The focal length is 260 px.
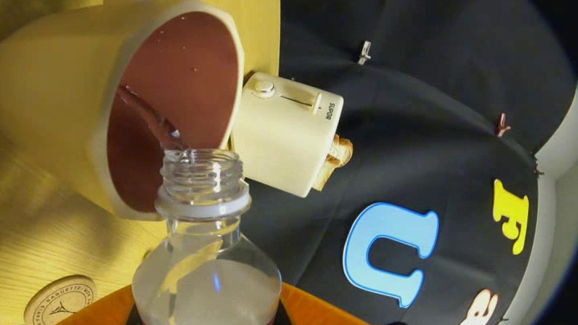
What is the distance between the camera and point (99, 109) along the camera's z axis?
4.4 cm

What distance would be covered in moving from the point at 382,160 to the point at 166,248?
2.621 feet

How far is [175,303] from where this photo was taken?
76mm

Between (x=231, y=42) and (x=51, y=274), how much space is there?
0.762ft

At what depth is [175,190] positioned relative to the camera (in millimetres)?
79

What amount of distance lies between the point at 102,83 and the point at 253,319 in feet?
0.336

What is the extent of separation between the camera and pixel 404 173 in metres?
0.792

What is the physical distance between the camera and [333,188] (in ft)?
2.411

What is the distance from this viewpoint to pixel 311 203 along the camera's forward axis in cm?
70.4

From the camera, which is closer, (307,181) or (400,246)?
(307,181)

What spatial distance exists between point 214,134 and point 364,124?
2.697 feet

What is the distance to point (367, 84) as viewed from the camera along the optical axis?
0.953 meters

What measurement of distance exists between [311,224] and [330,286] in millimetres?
196

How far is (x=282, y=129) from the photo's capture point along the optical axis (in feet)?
1.182

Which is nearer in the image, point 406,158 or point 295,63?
point 406,158

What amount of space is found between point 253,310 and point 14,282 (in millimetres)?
180

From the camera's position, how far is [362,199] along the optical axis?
2.392 feet

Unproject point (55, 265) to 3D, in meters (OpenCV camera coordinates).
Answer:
(-0.179, 0.097, 0.133)

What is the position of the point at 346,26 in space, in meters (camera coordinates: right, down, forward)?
(0.261, -0.584, 0.871)

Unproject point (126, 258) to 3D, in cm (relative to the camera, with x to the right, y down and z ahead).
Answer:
(-18.1, 13.1, 24.3)

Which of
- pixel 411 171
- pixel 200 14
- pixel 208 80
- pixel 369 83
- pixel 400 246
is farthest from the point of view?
pixel 369 83

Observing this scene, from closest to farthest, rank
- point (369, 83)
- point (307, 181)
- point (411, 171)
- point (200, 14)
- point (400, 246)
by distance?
point (200, 14) < point (307, 181) < point (400, 246) < point (411, 171) < point (369, 83)

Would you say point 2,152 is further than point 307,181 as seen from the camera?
No
